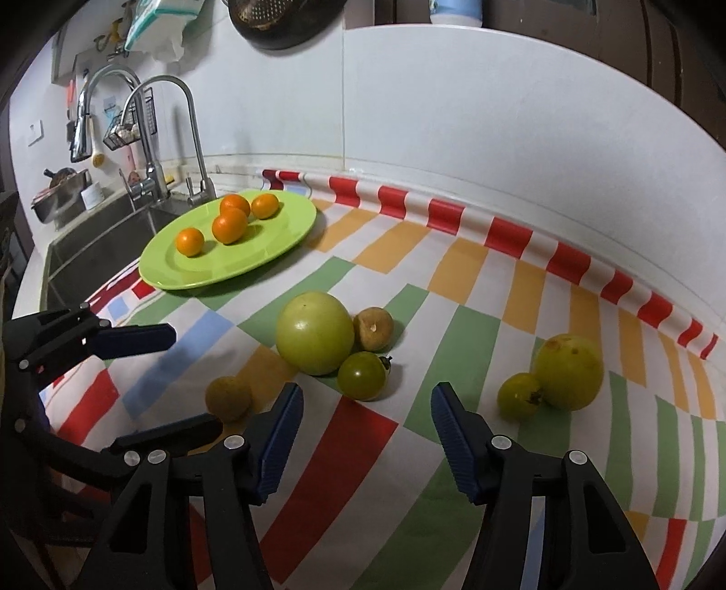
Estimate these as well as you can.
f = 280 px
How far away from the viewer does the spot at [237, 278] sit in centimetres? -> 24.1
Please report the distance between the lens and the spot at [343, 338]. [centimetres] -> 15.4
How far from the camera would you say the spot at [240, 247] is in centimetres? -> 27.2
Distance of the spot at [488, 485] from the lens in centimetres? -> 6.1
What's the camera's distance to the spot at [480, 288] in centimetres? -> 23.4
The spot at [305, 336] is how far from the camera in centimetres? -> 14.8
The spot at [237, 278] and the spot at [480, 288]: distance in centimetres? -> 22.2
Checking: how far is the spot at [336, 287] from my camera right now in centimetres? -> 23.1
